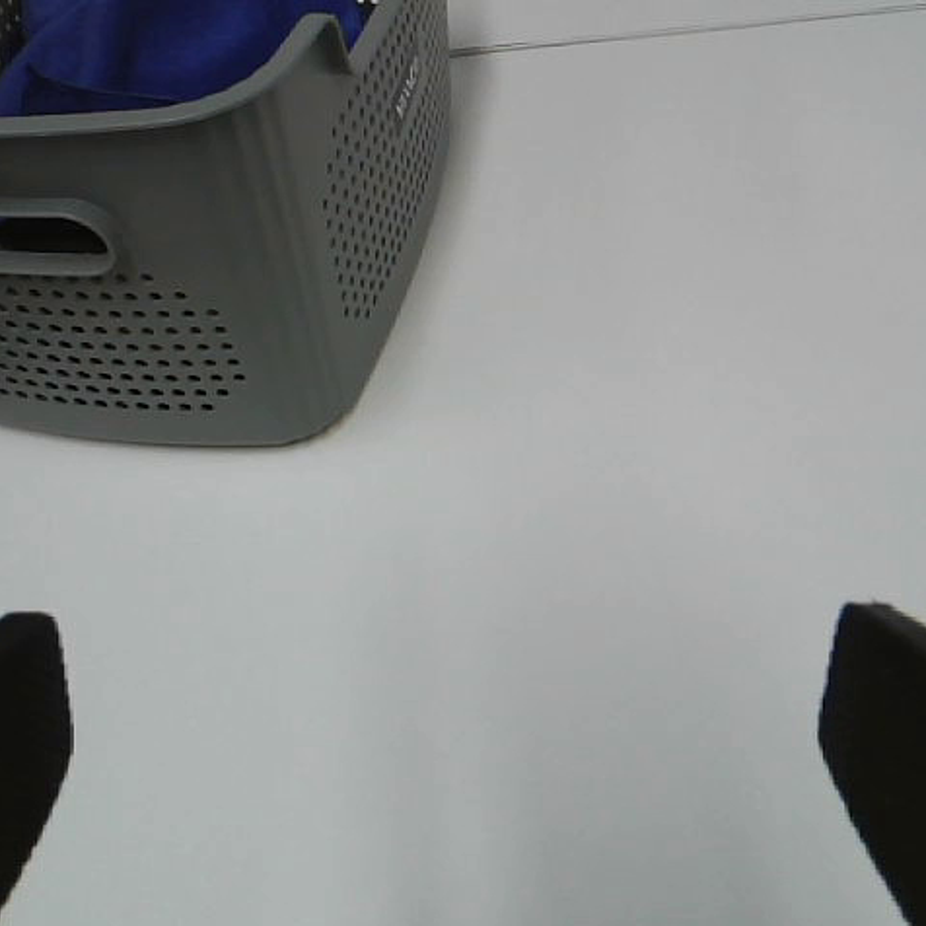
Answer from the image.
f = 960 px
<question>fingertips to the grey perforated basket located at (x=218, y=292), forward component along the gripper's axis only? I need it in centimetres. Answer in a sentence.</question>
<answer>Along the tool axis, the grey perforated basket located at (x=218, y=292) sits beyond the tool tip by 26.9 cm.</answer>
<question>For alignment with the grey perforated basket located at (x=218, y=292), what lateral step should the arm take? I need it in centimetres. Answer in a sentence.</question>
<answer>The lateral shift required before the jaws line up with the grey perforated basket located at (x=218, y=292) is 8.5 cm to the left.</answer>
